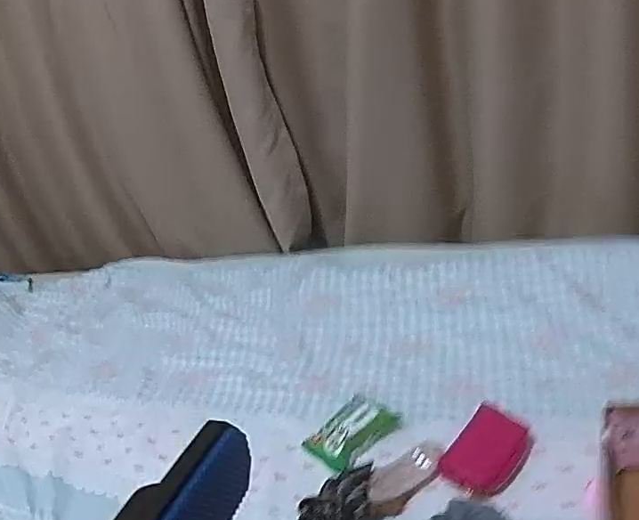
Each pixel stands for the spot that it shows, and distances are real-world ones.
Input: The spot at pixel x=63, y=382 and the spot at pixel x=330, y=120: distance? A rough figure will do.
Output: Roughly 63 cm.
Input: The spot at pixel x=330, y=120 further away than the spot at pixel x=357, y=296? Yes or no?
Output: Yes.
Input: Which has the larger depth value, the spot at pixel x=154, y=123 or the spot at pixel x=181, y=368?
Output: The spot at pixel x=154, y=123.
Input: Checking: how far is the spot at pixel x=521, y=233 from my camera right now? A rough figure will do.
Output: Roughly 91 cm.
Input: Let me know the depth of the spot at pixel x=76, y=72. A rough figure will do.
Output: Roughly 96 cm.
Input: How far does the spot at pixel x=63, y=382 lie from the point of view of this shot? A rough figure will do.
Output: Roughly 82 cm.
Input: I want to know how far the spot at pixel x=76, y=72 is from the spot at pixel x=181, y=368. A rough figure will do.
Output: Roughly 61 cm.
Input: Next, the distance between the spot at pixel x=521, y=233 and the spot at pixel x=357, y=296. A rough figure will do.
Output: Roughly 34 cm.
